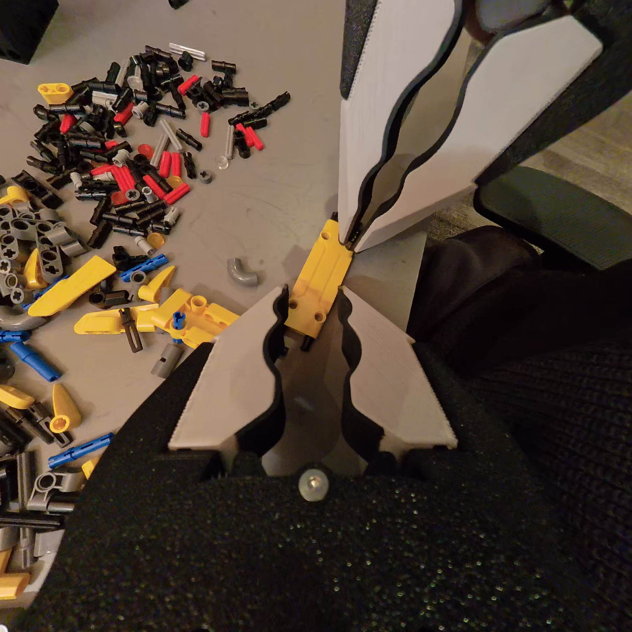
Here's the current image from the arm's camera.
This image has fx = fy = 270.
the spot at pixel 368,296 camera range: 0.164 m.
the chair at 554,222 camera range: 0.288 m.
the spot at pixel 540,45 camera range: 0.074 m.
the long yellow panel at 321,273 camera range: 0.154 m.
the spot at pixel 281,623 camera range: 0.037 m.
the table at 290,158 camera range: 0.178 m.
